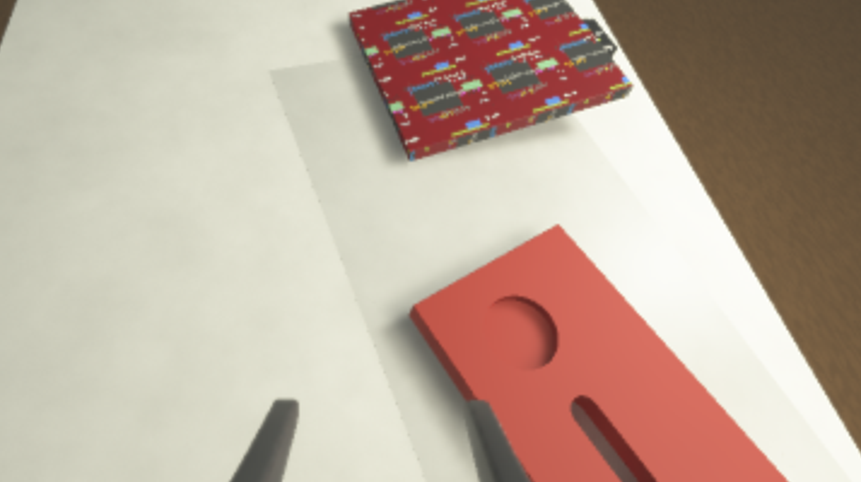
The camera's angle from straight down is 33 degrees.
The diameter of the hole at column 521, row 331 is 5 centimeters.
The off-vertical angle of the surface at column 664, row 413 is 90 degrees.
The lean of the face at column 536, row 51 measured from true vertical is 79 degrees.
